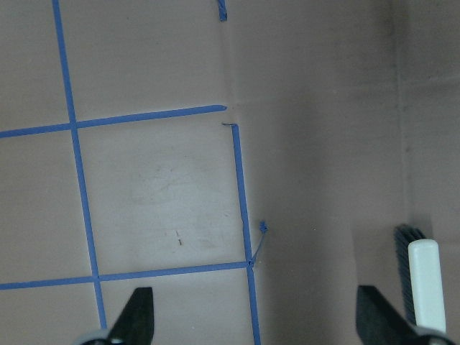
Prompt: sideways offset the brush handle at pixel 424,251 vs gripper
In centimetres, please. Roughly is fine.
Response: right 24 cm

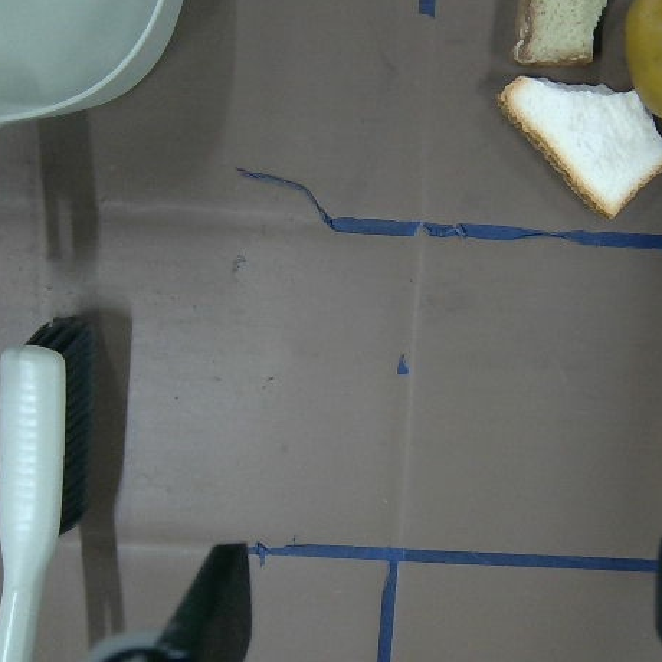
Prompt: sideways offset the brush handle at pixel 32,373 vs gripper
In centimetres, please. Roughly is fine.
Response: left 24 cm

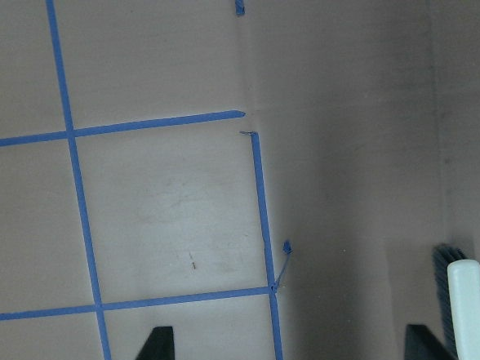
Prompt: sideways offset the brush handle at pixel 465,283 vs gripper
In centimetres, please. Roughly is fine.
Response: right 23 cm

